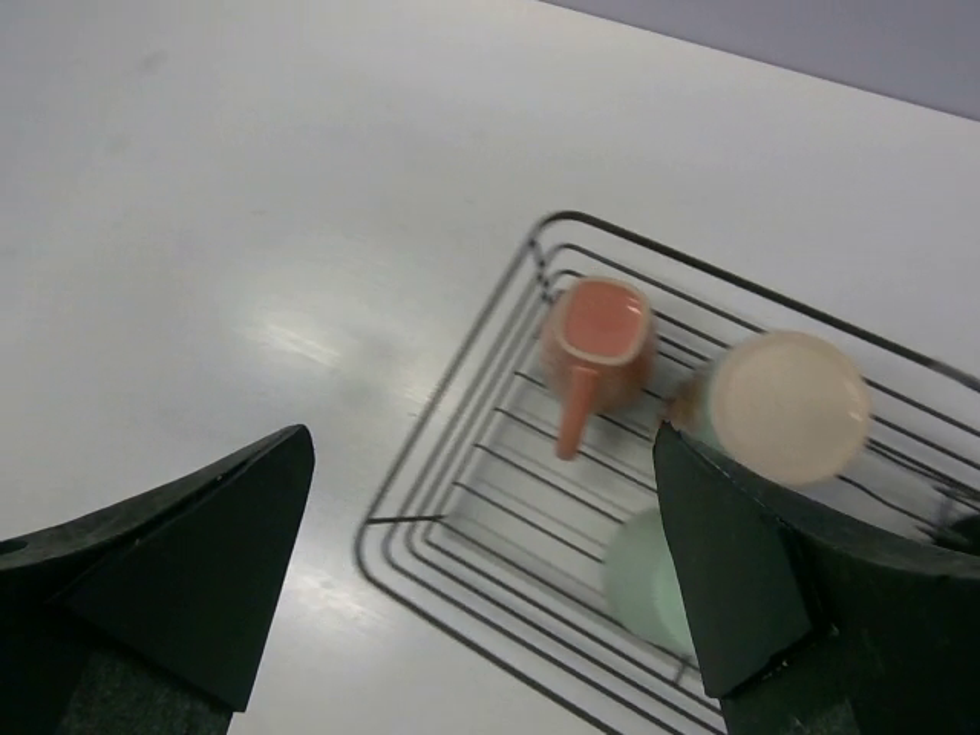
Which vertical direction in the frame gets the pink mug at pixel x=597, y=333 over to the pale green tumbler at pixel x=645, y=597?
down

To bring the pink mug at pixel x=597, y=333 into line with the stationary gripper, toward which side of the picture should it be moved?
left

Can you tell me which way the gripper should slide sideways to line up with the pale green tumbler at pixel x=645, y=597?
right

